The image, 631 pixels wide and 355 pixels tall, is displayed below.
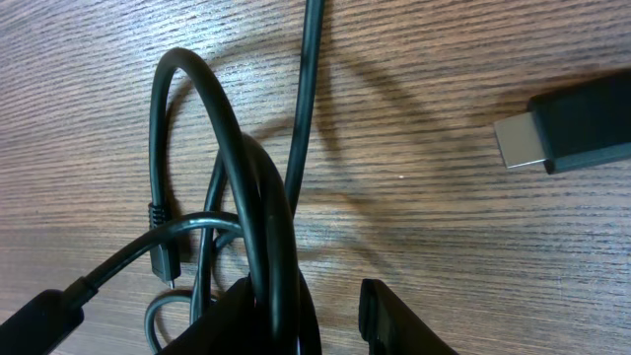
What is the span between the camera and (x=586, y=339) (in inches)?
4.48

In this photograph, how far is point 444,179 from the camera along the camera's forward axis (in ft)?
0.350

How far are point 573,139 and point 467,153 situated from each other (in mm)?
27

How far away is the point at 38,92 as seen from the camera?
0.151 meters

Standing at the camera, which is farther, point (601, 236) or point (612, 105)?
point (601, 236)

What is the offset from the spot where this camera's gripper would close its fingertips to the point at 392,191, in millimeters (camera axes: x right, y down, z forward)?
(29, -30, 20)

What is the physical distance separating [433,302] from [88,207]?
181mm

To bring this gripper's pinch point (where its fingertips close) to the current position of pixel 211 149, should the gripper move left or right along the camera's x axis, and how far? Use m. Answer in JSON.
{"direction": "left", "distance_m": 0.042}

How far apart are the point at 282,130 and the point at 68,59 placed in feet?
0.336

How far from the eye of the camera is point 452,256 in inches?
4.62

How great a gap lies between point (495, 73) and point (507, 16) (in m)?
0.015

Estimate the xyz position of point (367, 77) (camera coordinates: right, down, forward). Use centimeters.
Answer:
(1.7, -3.2, 10.1)

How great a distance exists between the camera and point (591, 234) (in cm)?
9.9

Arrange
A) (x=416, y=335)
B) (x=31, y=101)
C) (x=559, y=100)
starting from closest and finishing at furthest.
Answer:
1. (x=416, y=335)
2. (x=559, y=100)
3. (x=31, y=101)

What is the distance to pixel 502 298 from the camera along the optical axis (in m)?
0.118

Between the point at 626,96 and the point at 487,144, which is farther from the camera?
the point at 487,144

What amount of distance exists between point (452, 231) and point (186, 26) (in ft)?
0.393

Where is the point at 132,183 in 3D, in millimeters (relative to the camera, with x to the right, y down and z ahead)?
(-88, 3, 156)

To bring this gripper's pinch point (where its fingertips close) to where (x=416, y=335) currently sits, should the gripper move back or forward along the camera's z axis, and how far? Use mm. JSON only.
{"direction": "back", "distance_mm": 33}

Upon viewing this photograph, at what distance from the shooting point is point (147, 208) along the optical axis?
159mm

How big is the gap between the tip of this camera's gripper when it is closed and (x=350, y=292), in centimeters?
5.0

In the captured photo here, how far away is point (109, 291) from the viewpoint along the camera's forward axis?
0.202 m

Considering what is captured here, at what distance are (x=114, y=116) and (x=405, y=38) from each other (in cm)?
12.6

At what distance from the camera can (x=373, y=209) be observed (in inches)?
4.71

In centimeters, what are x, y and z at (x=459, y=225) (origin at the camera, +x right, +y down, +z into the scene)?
(5.2, 1.7, 11.1)

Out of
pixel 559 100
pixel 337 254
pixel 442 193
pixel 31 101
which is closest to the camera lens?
pixel 559 100

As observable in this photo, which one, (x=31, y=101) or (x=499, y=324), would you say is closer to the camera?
(x=499, y=324)
